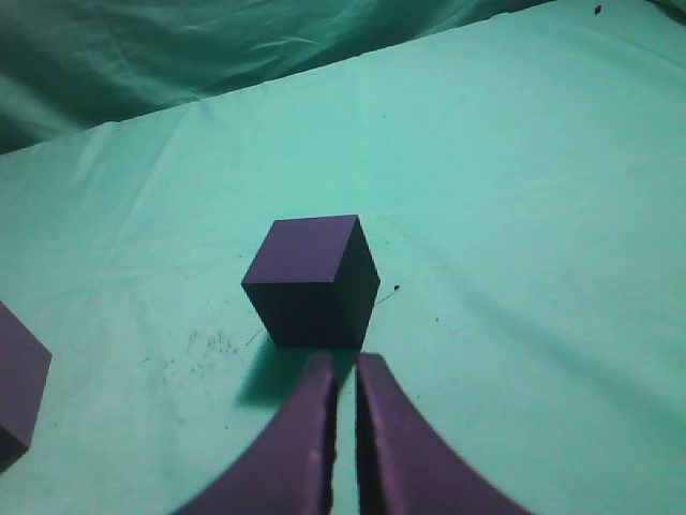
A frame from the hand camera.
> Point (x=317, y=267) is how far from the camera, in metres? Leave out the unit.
0.280
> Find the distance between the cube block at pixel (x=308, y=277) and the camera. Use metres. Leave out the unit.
0.277
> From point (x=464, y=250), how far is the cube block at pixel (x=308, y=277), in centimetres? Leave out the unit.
11.7
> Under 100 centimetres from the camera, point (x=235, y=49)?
Yes
